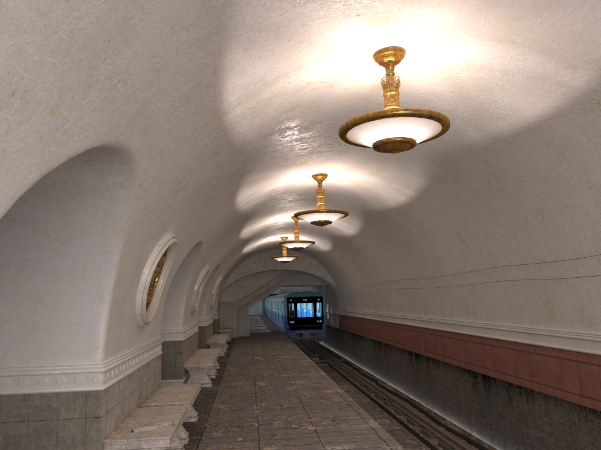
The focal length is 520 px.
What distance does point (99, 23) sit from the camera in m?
2.43

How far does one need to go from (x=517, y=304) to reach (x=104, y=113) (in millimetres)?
7064

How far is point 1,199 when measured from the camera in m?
2.47

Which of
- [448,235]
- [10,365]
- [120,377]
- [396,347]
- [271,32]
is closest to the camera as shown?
[271,32]

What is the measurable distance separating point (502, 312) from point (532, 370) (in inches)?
44.2

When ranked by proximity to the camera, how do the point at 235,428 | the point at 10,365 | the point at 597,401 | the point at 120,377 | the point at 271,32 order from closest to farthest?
1. the point at 271,32
2. the point at 10,365
3. the point at 120,377
4. the point at 597,401
5. the point at 235,428

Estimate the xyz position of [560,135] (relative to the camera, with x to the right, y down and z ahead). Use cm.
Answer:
(268, -93, 536)

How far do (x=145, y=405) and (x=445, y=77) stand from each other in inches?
205

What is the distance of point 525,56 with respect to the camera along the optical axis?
4581mm

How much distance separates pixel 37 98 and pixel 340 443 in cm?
536

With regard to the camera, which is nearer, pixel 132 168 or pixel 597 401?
pixel 132 168

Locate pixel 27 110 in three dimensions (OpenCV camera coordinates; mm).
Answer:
(-1228, -516, 2339)

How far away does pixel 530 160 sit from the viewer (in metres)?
6.08

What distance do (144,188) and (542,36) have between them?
360 centimetres

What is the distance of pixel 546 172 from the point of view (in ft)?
19.8

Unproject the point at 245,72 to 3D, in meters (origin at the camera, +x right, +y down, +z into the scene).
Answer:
(-0.46, -1.26, 4.29)

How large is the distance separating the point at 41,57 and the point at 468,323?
9265 mm

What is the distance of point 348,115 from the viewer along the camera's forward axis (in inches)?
256

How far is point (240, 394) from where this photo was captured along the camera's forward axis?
9.84 metres

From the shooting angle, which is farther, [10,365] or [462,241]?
[462,241]

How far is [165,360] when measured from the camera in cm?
1065

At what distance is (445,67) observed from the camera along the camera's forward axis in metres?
5.09

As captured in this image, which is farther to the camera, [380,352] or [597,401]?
[380,352]
